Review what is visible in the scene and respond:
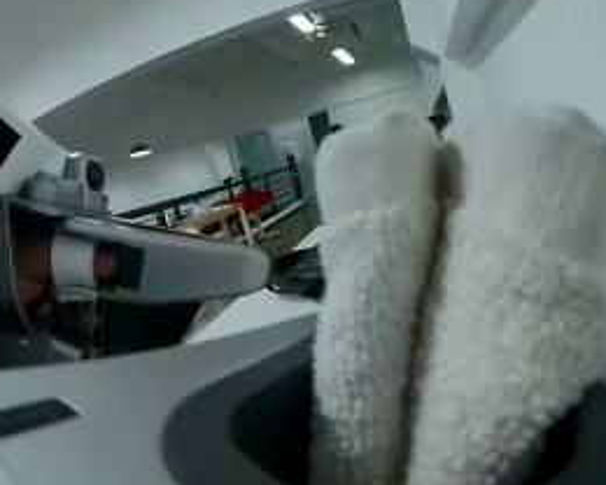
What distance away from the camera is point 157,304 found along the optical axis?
0.185m

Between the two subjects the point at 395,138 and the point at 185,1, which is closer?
the point at 395,138

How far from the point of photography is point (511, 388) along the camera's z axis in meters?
0.060

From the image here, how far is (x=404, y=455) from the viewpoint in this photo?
0.078 metres

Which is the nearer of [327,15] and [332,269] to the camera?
[332,269]

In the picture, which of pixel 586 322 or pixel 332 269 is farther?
pixel 332 269

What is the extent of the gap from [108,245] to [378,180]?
0.493 ft

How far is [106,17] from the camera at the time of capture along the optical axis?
105.37 inches

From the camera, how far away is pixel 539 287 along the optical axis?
0.056 meters

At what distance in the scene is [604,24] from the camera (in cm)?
39.1

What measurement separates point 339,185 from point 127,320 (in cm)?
16.6

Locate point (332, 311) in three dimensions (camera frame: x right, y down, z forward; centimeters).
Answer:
(0.6, 1.5, 7.8)

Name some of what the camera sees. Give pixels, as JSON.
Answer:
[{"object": "cloth", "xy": [488, 236]}]

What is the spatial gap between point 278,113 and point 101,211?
643.4 centimetres

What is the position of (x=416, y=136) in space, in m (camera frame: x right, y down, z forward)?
(0.024, -0.022, 0.071)

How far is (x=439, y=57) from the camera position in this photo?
180.6 cm

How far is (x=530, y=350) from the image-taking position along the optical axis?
0.190 ft

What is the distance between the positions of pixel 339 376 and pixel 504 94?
160.9 centimetres
